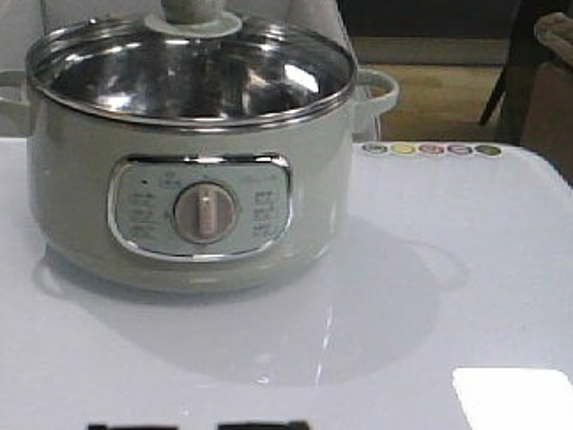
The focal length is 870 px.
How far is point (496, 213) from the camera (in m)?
0.751
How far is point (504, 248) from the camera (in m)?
0.698
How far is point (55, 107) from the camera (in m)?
0.567
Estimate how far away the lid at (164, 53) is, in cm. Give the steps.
True size: about 23.2 cm
Endpoints: (29, 53), (347, 53)
Size in the image = 347 - 29 = 318 px
Depth = focal length * true size / size in the image = 870 * 23.2 / 318 = 63.5 cm
